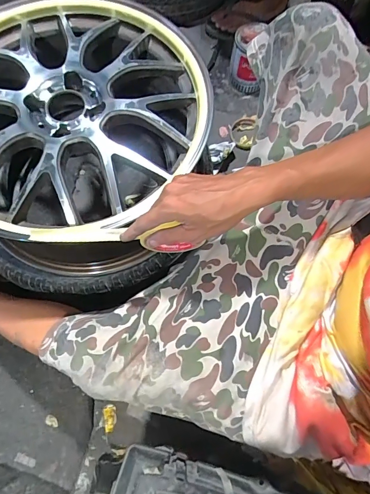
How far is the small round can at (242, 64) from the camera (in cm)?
88.9
